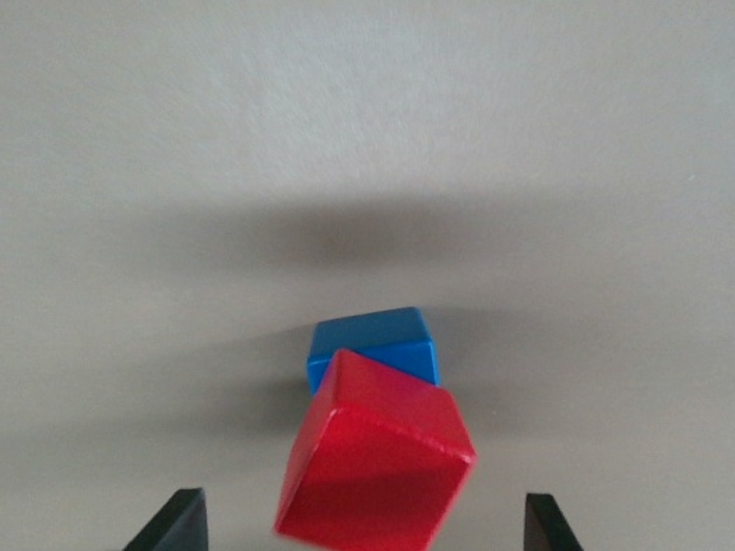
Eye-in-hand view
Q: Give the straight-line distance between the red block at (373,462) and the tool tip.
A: Around 0.5 in, I'd say.
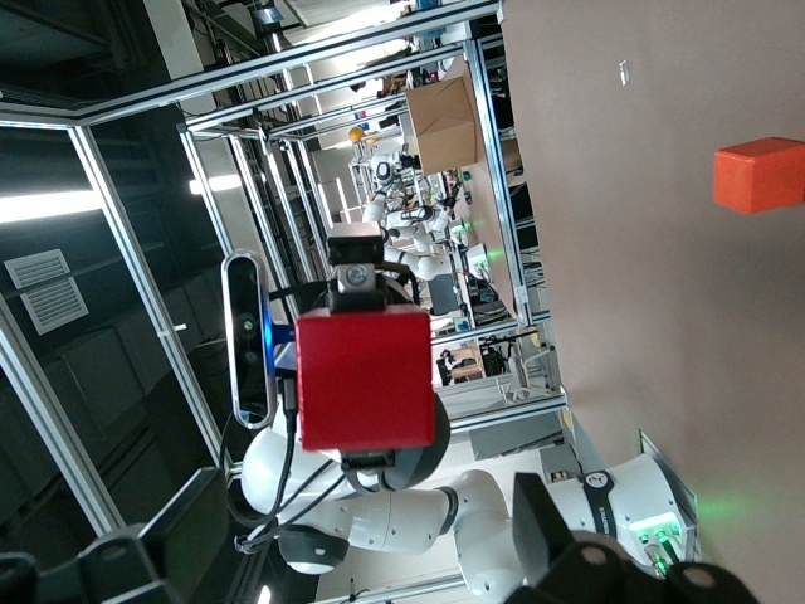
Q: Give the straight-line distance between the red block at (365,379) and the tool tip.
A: Around 3.0 in, I'd say.
